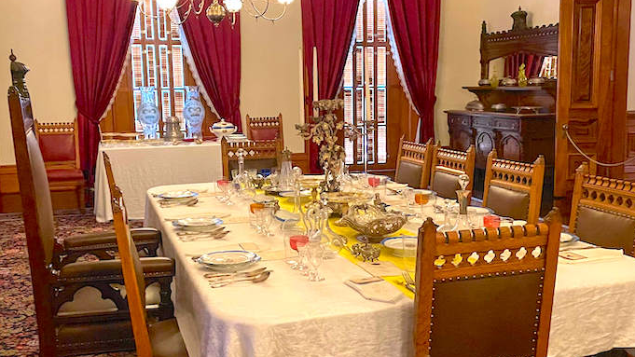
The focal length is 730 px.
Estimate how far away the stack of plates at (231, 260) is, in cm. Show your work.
Endpoints: (195, 261), (260, 258)
Actual size ≈ 22.2 cm
Size in the image = √((260 - 195)² + (261 - 258)²) = 65 px
Depth = focal length × actual size / size in the image = 730 × 22.2 / 65 = 249.3 cm
